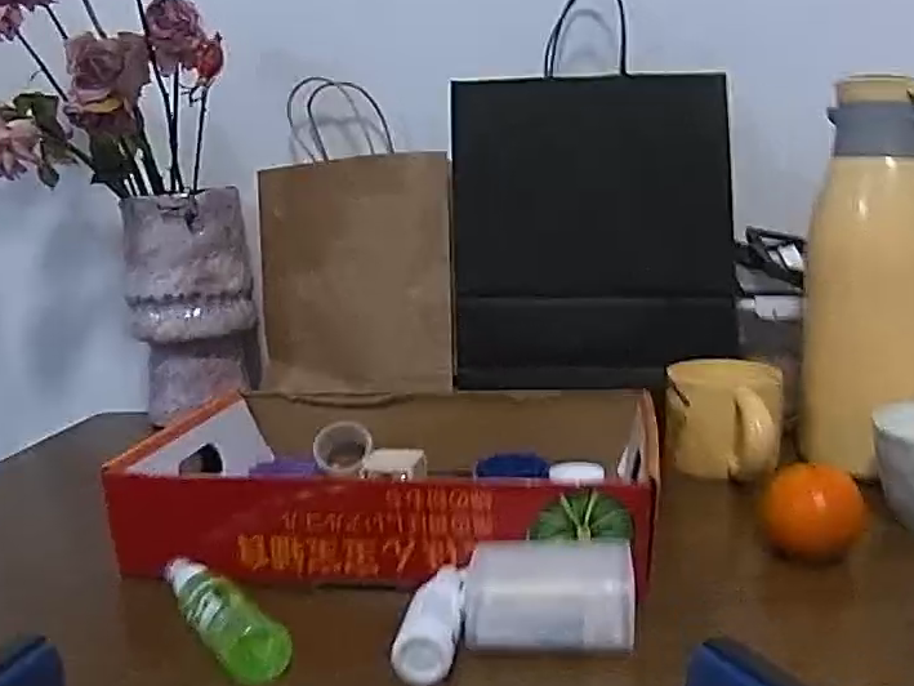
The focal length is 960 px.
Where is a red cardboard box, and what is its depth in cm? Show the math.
Location: (178, 498)
Endpoints: (102, 480), (656, 492)
Size in pixels = sqrt((656 - 102)**2 + (492 - 480)**2) = 554 px
Actual size ~ 32.6 cm
Depth = focal length * actual size / size in pixels = 960 * 32.6 / 554 = 56.5 cm
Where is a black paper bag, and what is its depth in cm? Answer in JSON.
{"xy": [593, 188], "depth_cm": 81.8}
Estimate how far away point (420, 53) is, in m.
0.93
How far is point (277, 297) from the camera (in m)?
0.99
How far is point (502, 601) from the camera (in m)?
0.46
